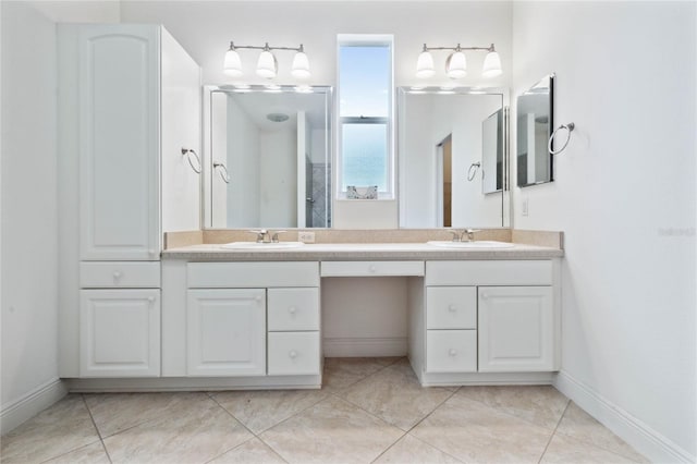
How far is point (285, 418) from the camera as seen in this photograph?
150 centimetres

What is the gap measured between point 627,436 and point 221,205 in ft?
7.78

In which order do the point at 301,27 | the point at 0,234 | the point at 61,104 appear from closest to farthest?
the point at 0,234
the point at 61,104
the point at 301,27

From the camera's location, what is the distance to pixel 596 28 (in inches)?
58.5

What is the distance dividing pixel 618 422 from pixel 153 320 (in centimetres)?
214

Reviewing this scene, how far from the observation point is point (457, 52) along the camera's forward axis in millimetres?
2170

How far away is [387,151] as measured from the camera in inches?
89.0

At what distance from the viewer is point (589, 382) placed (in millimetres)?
1541

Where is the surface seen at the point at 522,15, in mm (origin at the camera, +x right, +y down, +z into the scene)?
(1106, -1377, 2117)

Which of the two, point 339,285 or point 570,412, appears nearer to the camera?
point 570,412

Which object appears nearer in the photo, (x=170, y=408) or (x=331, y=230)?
(x=170, y=408)

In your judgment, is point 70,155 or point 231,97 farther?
point 231,97

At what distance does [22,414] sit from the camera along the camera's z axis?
1480 mm

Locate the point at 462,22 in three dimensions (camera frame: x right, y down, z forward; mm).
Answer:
(767, -1413, 2240)

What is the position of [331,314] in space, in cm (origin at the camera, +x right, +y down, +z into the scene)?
(-11, 56, 226)

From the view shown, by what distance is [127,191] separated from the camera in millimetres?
1650

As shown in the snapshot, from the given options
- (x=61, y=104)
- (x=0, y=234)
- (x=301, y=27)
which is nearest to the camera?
(x=0, y=234)

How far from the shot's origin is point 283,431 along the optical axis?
1.41 metres

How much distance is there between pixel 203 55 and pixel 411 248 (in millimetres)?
1850

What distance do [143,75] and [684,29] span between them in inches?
86.2

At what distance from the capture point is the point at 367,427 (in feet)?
4.73

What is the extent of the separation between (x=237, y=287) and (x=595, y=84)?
75.5 inches

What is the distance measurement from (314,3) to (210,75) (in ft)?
2.74
